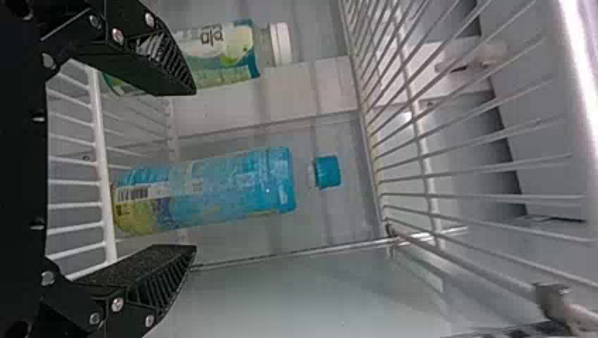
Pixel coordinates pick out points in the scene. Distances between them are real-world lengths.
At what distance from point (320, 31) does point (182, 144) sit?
266 millimetres

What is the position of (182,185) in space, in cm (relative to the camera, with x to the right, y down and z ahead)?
(-10.5, 1.5, 26.5)

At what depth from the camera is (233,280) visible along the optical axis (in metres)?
0.33

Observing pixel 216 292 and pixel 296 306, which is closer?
pixel 296 306

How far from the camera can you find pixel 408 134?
0.46 metres

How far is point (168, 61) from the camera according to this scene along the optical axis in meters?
0.15

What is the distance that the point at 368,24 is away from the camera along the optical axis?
0.36 metres

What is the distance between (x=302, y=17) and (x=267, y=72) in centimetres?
10.3

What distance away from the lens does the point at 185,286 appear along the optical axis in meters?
0.33

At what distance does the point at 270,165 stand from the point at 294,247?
0.21 m

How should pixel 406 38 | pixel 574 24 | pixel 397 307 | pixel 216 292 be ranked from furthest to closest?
pixel 216 292 > pixel 406 38 > pixel 397 307 > pixel 574 24

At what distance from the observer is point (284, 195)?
264 mm

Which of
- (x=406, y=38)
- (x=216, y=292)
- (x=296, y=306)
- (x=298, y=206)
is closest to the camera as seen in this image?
(x=296, y=306)

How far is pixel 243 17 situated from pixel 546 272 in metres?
0.48

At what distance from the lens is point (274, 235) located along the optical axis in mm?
438

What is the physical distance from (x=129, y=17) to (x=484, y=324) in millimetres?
220

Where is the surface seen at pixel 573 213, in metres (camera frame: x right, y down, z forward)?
(0.314, 0.053, 0.354)

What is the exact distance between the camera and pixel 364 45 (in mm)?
415

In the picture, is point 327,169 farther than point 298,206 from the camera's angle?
No

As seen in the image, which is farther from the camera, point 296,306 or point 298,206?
point 298,206

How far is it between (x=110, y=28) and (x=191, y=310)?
216 millimetres

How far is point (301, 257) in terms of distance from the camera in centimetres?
40.1

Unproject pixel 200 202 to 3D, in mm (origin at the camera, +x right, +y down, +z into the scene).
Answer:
(-88, 30, 263)
